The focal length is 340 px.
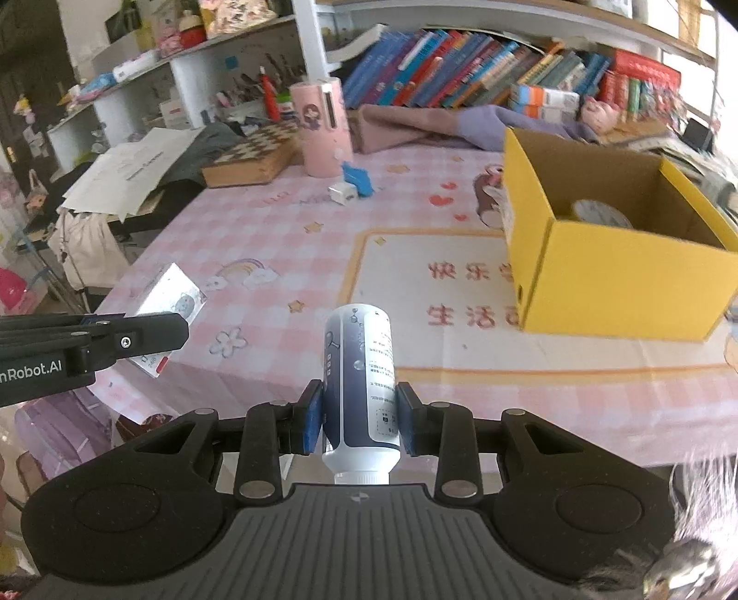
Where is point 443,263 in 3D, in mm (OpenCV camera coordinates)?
(92, -46, 360)

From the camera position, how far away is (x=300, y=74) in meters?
0.782

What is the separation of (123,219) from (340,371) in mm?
698

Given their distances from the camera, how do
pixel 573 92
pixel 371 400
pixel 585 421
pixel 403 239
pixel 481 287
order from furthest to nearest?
pixel 573 92, pixel 403 239, pixel 481 287, pixel 585 421, pixel 371 400

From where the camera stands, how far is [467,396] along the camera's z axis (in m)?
0.251

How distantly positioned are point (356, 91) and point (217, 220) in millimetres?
459

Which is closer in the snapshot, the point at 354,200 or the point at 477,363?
the point at 477,363

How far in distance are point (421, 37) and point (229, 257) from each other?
61.3cm

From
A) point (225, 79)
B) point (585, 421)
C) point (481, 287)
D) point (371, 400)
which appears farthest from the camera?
point (225, 79)

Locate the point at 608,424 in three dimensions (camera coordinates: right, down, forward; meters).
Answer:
(0.205, 0.096, 0.214)

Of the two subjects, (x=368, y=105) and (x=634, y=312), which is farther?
(x=368, y=105)

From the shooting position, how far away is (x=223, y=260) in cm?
42.3

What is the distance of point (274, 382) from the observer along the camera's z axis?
28.4cm

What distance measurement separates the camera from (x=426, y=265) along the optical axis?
0.363m

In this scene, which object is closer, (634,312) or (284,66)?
(634,312)

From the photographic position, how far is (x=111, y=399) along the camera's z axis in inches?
17.45

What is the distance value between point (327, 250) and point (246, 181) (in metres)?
0.287

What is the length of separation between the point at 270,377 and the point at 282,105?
707 mm

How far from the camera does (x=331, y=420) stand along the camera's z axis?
116 millimetres

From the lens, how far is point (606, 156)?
0.314 m

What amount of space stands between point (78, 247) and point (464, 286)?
85.5 centimetres

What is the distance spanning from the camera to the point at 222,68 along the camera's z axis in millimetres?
833

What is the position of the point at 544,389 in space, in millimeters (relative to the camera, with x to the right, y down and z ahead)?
(150, 66, 242)
